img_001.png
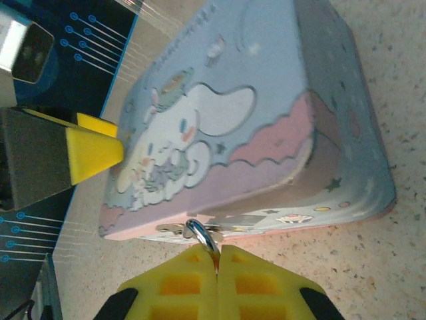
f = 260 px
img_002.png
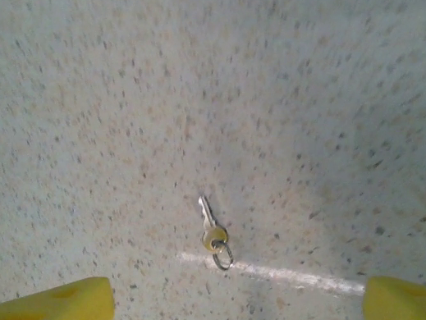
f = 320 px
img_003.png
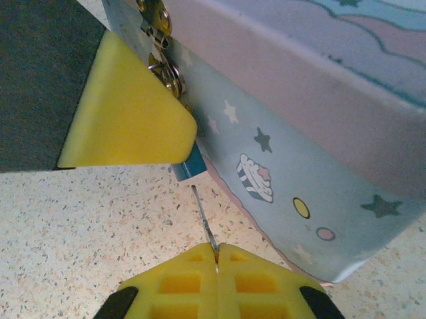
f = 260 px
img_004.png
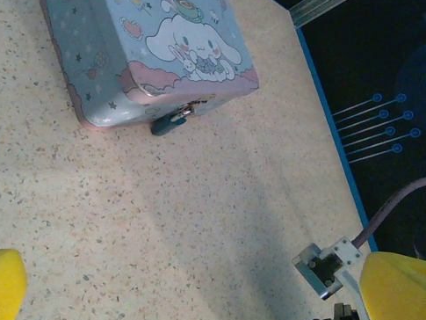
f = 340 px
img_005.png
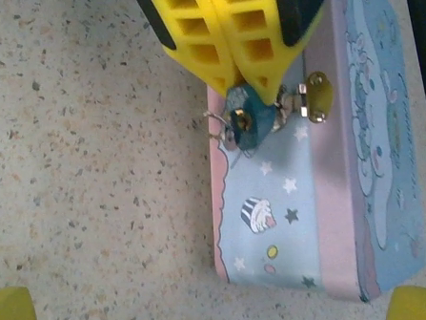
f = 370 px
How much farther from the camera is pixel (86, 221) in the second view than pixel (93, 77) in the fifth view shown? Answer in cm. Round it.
4 centimetres
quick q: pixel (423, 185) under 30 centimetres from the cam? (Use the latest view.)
No
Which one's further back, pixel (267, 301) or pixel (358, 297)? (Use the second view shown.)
Pixel (267, 301)
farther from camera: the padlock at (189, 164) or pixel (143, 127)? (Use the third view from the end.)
The padlock at (189, 164)
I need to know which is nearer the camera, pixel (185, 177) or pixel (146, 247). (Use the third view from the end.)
Pixel (185, 177)
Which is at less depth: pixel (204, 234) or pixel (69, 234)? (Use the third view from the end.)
Pixel (204, 234)
